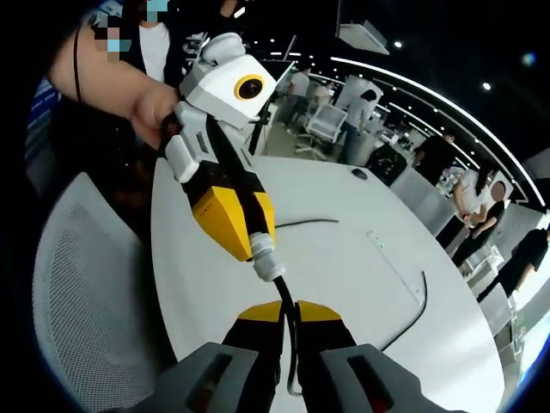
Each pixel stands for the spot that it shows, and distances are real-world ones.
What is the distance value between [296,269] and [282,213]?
163 millimetres

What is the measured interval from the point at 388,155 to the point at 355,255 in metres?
2.42

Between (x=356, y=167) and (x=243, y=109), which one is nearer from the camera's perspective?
(x=243, y=109)

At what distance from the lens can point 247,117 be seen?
6.25 inches

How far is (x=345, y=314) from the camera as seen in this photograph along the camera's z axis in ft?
1.02

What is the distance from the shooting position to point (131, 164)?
58.4 centimetres

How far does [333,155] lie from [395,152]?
145.3cm

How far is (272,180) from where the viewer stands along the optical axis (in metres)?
0.58

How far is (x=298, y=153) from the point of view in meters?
2.94

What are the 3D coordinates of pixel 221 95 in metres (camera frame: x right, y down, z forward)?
(-0.051, -0.098, 0.120)

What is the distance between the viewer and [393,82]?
317.6cm

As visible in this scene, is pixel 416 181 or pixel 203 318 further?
pixel 416 181

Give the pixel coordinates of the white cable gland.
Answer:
(265, 255)

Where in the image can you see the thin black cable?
(288, 301)

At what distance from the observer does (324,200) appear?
23.52 inches

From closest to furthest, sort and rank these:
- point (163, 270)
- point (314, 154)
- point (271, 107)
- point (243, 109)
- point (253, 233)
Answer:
point (253, 233), point (243, 109), point (163, 270), point (271, 107), point (314, 154)

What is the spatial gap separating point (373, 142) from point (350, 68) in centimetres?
271.2

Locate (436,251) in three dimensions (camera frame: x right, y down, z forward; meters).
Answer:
(0.778, 0.191, 0.671)

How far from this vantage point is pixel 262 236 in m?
0.12
